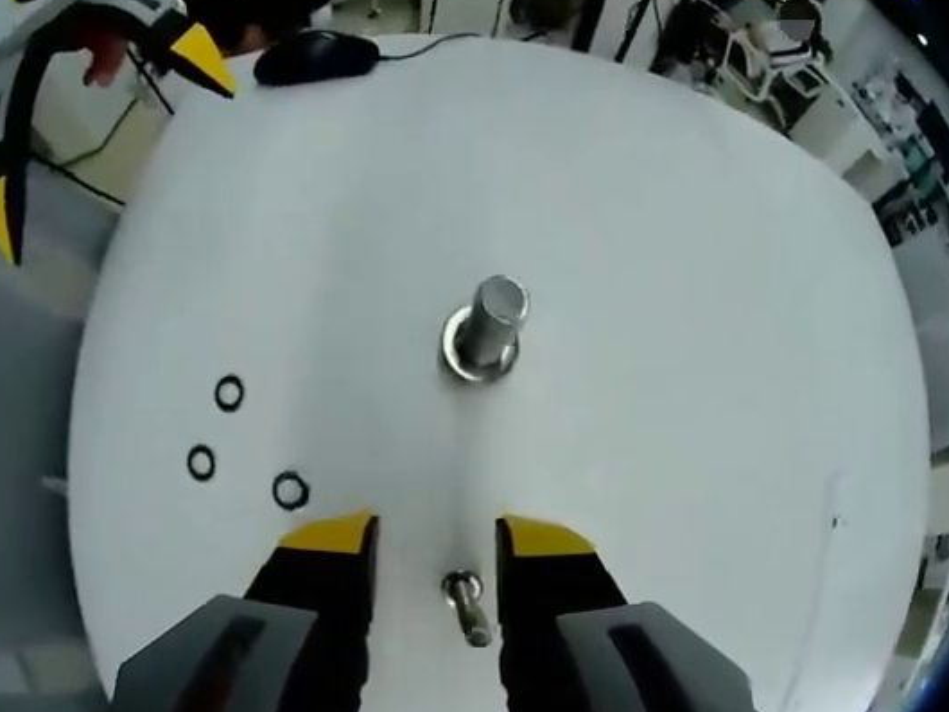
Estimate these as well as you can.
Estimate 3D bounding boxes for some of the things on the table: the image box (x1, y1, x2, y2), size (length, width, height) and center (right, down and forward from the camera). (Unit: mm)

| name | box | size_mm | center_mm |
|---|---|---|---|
| small metal bolt | [456, 276, 529, 369] | [18, 18, 67] | [4, -8, 156] |
| small metal bolt | [441, 570, 492, 647] | [17, 13, 60] | [2, 98, 128] |

